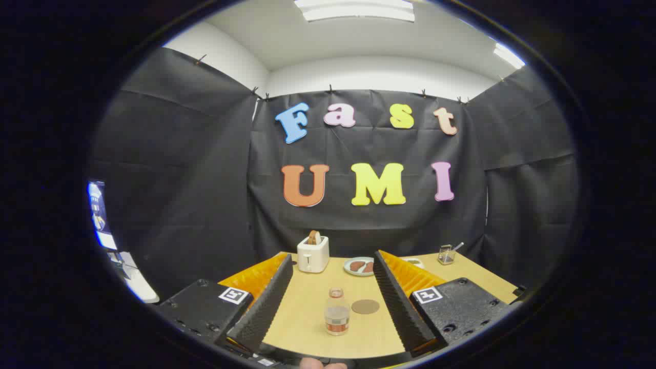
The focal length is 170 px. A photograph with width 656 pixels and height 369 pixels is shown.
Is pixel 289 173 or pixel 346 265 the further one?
pixel 289 173

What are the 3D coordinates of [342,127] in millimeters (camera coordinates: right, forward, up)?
(66, 1096, 475)

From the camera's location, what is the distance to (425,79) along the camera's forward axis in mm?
1166

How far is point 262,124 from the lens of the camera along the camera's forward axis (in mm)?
1131

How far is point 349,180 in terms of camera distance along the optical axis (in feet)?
3.430

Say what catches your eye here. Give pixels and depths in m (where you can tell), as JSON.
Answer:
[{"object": "white toaster", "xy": [313, 255], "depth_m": 0.711}, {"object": "plate", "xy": [359, 266], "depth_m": 0.790}, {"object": "small clear bottle", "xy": [336, 315]}, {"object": "wooden table", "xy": [308, 317]}, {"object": "small glass cup", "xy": [446, 255]}, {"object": "round brown coaster", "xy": [365, 306], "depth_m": 0.421}]

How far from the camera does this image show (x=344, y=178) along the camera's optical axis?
1052 mm

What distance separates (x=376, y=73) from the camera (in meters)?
1.272

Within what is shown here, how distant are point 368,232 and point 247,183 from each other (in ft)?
2.956

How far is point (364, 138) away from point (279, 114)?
714 mm

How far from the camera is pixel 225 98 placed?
806 mm

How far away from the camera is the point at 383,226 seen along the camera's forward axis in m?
0.974

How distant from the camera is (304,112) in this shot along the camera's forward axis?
1.151m

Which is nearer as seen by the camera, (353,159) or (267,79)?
(353,159)

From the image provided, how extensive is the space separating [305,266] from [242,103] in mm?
1333

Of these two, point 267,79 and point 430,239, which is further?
point 267,79

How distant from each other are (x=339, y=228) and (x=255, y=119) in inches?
45.01

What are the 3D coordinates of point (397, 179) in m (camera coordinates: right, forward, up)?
(0.416, 1.005, 0.052)
